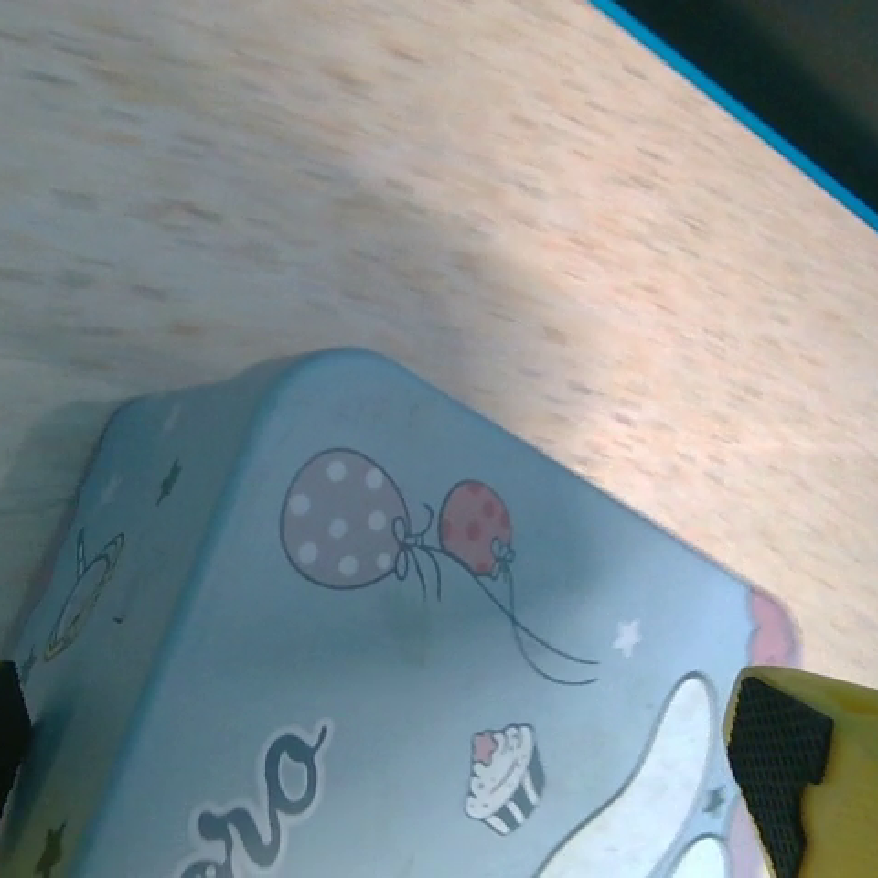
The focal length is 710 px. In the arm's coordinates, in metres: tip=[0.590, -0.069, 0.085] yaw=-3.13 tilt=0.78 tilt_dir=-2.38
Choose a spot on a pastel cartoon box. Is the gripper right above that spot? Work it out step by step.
Pastel cartoon box: pixel (337, 635)
Going straight down, the gripper lands at: (369, 699)
Offset right in the image: about -0.010 m
Offset up in the image: about 0.011 m
Image right, in the arm's axes = (cos(yaw), sin(yaw)) = (cos(-3.13), sin(-3.13)) = (-1.000, -0.012)
Image up, in the arm's axes = (-sin(yaw), cos(yaw)) = (0.012, -1.000)
Move = offset right * image right + offset up * image up = -0.010 * (-1.000, -0.012) + 0.011 * (0.012, -1.000) = (0.010, -0.011) m
Goal = tip + move = (0.590, -0.069) + (0.010, -0.011) = (0.600, -0.080) m
Distance to move = sqrt(0.010^2 + (-0.011)^2) = 0.015 m
Lined up (within 0.02 m)? 0.015 < 0.02, so yes
